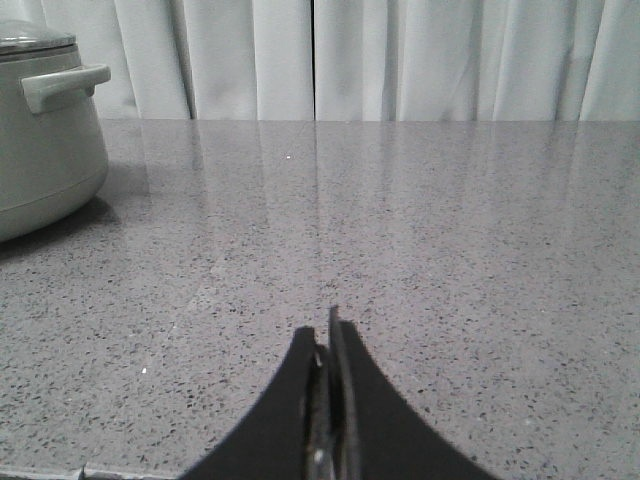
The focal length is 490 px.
Prompt: Compute the depth of the point at (200, 27) in camera coordinates. Roughly is fine.
Response: The depth is 72 centimeters.

Prompt: How far away does the point at (187, 455) sit from the point where this was shot? Roughly is fine.
Response: 20 centimeters from the camera.

Prompt: Determine whether the point at (637, 367) or the point at (372, 77) is closer to the camera.
Response: Closer: the point at (637, 367)

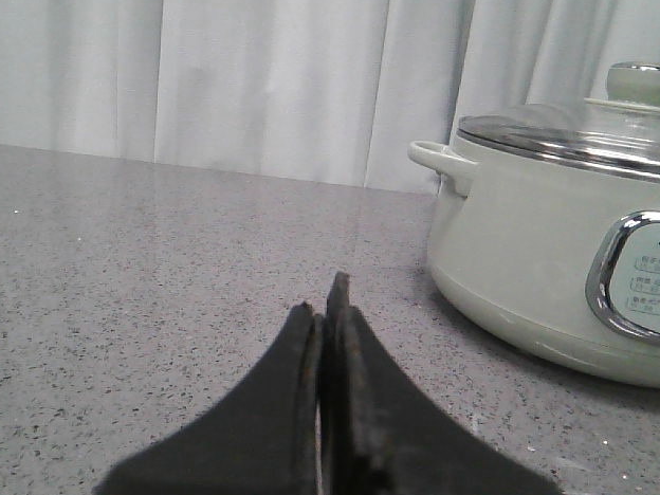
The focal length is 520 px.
Prompt: Compute the depth of the point at (324, 80) in camera coordinates. Roughly is fine.
Response: The depth is 74 centimeters.

Prompt: How far away does the point at (241, 298) sit from the point where this was shot? Roughly is fine.
Response: 38 centimeters from the camera.

Prompt: Determine whether the point at (456, 108) or the point at (216, 358) is closer to the camera.
Response: Closer: the point at (216, 358)

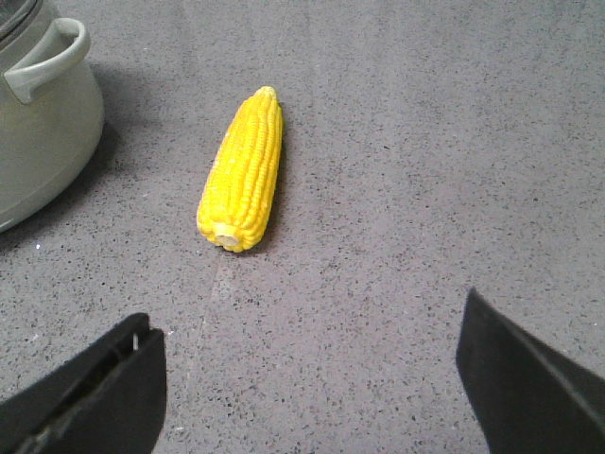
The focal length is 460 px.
Prompt: Compute the depth of the point at (486, 195) in camera coordinates. Roughly is fine.
Response: The depth is 37 centimeters.

Prompt: How far away does the point at (310, 367) sit from the point where this was shot? Roughly is fine.
Response: 29 centimeters from the camera.

Prompt: Determine whether the point at (94, 409) or the point at (425, 211) is closer to the camera.
Response: Closer: the point at (94, 409)

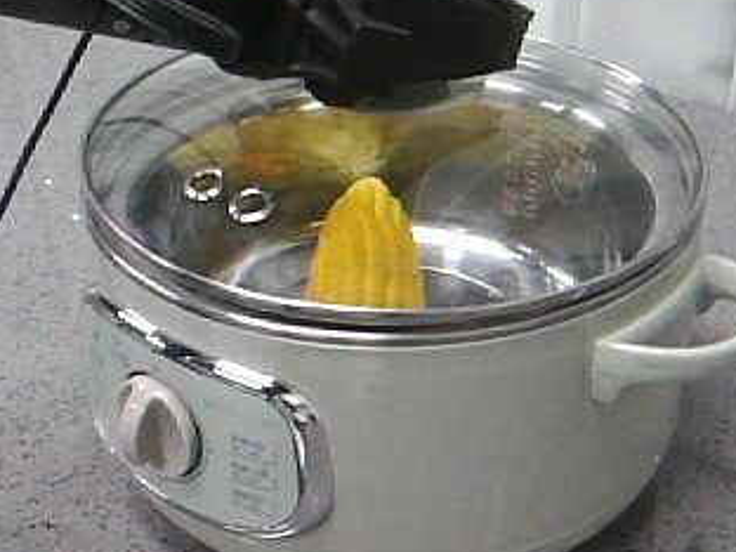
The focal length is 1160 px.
Prompt: Compute the depth of the point at (494, 104) in camera coordinates. Roughly is fine.
Response: The depth is 52 centimeters.

Prompt: How far away does the point at (298, 123) sit from the point where this was shot? Roughly is fine.
Response: 54 centimeters from the camera.

Prompt: Determine whether the point at (609, 355) or the point at (543, 194) is closer to the camera.
Response: Closer: the point at (609, 355)

